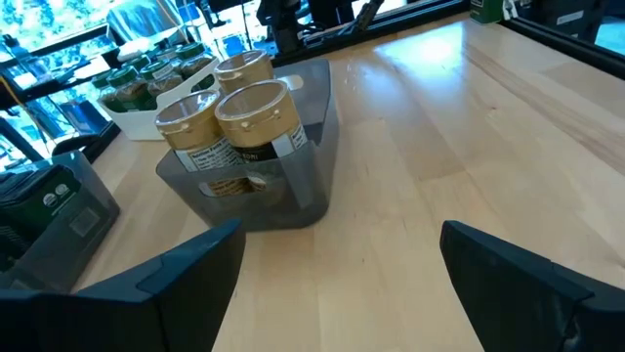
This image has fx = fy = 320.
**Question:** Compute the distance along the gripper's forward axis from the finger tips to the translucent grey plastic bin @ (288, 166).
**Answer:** 12.9 cm

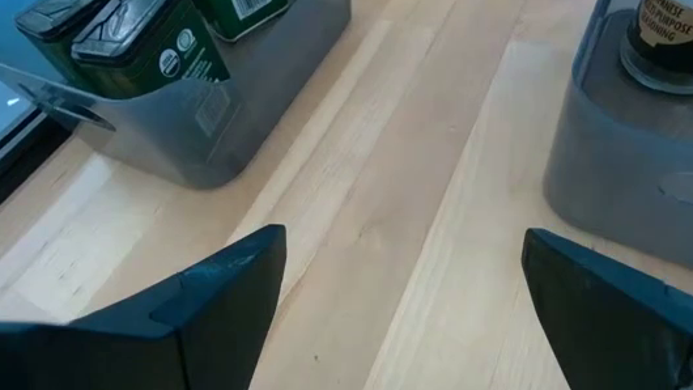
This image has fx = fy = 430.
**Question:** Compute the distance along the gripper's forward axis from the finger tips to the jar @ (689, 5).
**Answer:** 11.8 cm

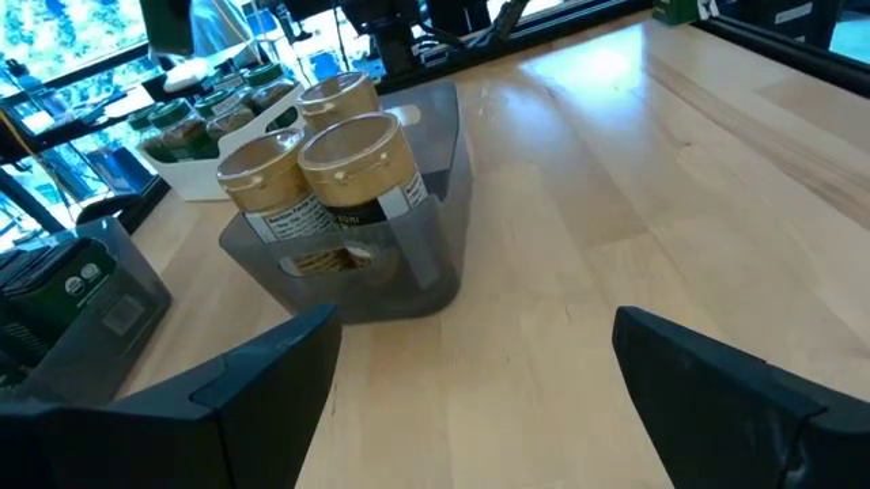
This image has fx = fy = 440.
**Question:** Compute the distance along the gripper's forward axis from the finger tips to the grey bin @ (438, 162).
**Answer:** 24.6 cm

